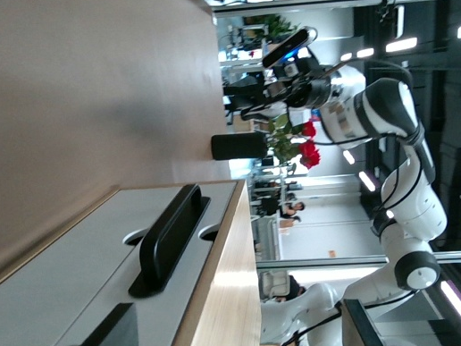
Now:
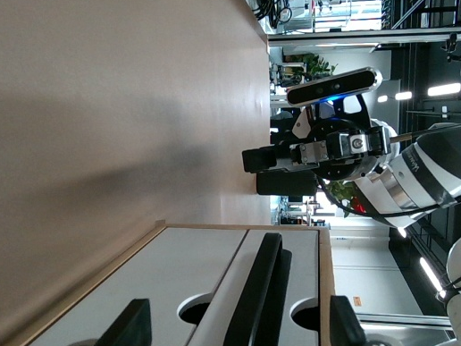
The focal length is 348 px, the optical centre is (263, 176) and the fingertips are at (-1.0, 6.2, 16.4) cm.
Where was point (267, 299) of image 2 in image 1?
[180, 223]
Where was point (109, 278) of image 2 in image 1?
[74, 227]
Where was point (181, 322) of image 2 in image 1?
[125, 245]
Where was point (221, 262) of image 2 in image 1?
[160, 209]
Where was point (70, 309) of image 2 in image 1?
[46, 248]
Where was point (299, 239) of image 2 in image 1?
[220, 189]
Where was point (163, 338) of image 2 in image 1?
[111, 254]
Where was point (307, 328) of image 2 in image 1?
[207, 240]
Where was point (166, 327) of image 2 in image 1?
[114, 248]
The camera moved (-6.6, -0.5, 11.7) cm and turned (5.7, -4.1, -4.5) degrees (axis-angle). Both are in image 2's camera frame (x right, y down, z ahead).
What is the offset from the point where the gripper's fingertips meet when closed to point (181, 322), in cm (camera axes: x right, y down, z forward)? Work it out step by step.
Same point in image 1: (125, 245)
Lens distortion: small
Corrected for the turn = (125, 245) rotated by (-5.7, 4.1, 4.5) degrees = (144, 269)
Parallax in y = 269 − 322 = -53 px
Pixels from centre = 269 − 176 = 93 px
Depth = (focal length × move down − pixels from centre × move ahead) / parallax = (348 × (-0.5) − 93 × 11.7) / (-53) = (-174 − 1088.1) / (-53) = -1262.1 / (-53) = 23.8 cm
Right of the camera = (x − centre x) × depth / focal length = (181 − 263) × 23.8 / 348 = -5.6 cm
Down from the camera = (y − centre y) × depth / focal length = (322 − 176) × 23.8 / 348 = 10.0 cm
Offset = (right, down, depth) − fingertips = (-5.6, 10.0, 23.8) − (-1.0, 6.2, 16.4) = (-4.6, 3.8, 7.4) cm
Between the fingers? no
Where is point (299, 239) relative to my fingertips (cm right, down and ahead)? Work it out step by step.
Same point in image 1: (220, 189)
Lens distortion: small
Corrected for the turn = (220, 189) rotated by (-5.7, 4.1, 4.5) degrees = (243, 221)
Parallax in x = 243 − 299 = -56 px
Pixels from centre = 243 − 263 = -20 px
Depth = (focal length × move right − pixels from centre × move ahead) / parallax = (348 × (-6.6) − (-20) × 11.7) / (-56) = (-2296.8 − (-234)) / (-56) = -2062.8 / (-56) = 36.8 cm
Right of the camera = (x − centre x) × depth / focal length = (299 − 263) × 36.8 / 348 = 3.8 cm
Down from the camera = (y − centre y) × depth / focal length = (239 − 176) × 36.8 / 348 = 6.7 cm
Offset = (right, down, depth) − fingertips = (3.8, 6.7, 36.8) − (-1.0, 6.2, 16.4) = (4.8, 0.5, 20.4) cm
Between the fingers? no
